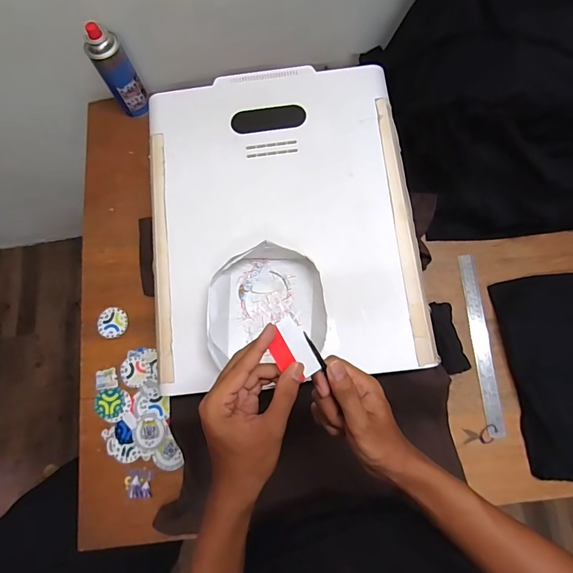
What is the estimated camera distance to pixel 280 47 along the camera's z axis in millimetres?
821

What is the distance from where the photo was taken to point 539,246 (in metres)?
0.73

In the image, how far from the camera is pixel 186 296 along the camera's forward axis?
59.1 cm

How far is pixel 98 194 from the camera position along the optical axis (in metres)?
0.81

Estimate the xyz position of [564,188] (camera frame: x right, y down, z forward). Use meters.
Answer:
(0.444, -0.157, 0.624)

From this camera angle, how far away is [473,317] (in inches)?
28.18

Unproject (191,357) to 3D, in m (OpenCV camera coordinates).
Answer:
(-0.138, 0.103, 0.568)

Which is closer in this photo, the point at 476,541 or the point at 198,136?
the point at 476,541

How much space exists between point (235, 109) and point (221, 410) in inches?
19.94

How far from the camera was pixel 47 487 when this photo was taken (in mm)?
1446

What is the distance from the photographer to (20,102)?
1.78 meters

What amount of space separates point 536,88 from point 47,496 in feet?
6.02

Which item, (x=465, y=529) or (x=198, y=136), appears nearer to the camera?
(x=465, y=529)

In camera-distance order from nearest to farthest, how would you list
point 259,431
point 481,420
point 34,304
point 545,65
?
point 259,431
point 545,65
point 481,420
point 34,304

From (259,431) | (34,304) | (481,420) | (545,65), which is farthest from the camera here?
(34,304)

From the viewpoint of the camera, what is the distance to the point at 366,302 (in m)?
0.57

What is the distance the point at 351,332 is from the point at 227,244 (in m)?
0.23

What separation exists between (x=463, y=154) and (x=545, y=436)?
19.11 inches

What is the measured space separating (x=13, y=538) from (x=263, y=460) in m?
1.47

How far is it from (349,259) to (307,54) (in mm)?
519

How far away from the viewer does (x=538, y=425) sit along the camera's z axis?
65.7cm

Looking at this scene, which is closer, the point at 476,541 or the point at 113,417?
the point at 476,541

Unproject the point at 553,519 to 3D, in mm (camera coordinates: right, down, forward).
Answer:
(885, 771, 1292)
